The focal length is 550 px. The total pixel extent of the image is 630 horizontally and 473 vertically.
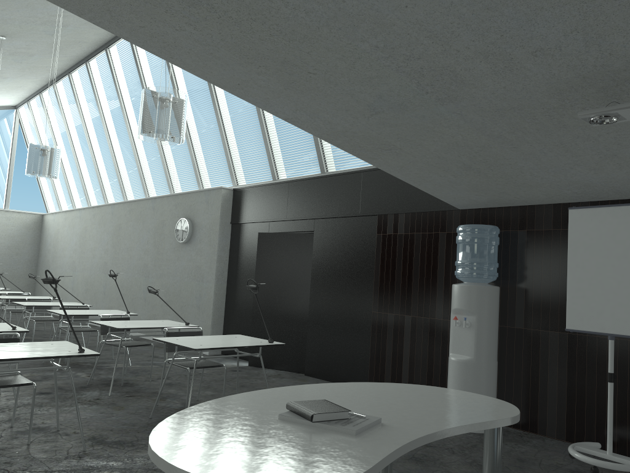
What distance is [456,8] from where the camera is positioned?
2.38 metres

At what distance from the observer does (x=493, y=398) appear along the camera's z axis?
96.6 inches

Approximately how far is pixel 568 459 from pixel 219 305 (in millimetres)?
5371

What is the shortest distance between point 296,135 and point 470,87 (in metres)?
4.33

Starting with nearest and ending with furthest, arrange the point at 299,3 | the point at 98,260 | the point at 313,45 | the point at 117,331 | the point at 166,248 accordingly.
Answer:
the point at 299,3 < the point at 313,45 < the point at 117,331 < the point at 166,248 < the point at 98,260

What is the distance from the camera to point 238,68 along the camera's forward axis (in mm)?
3254

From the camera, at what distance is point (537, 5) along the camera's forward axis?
89.1 inches

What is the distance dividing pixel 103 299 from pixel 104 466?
8.26 metres

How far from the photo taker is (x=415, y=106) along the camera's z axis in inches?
132

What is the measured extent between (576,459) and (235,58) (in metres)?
3.72

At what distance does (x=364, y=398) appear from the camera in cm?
231

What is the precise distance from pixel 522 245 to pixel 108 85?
8.70m

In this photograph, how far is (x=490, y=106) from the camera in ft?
10.4

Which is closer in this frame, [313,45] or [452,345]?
[313,45]

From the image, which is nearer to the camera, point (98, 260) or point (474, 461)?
point (474, 461)

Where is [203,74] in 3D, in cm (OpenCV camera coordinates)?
(-70, -101, 342)

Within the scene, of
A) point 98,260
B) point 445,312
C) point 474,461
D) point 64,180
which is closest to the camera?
point 474,461

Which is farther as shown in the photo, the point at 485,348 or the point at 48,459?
the point at 485,348

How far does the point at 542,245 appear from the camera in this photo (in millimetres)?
4783

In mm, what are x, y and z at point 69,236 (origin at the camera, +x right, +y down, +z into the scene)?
(-5812, 7, 12934)

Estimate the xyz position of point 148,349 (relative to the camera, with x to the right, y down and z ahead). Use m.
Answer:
(-2.55, 1.73, 8.35)

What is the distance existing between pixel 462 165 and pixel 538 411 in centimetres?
225

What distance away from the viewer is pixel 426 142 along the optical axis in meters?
3.88
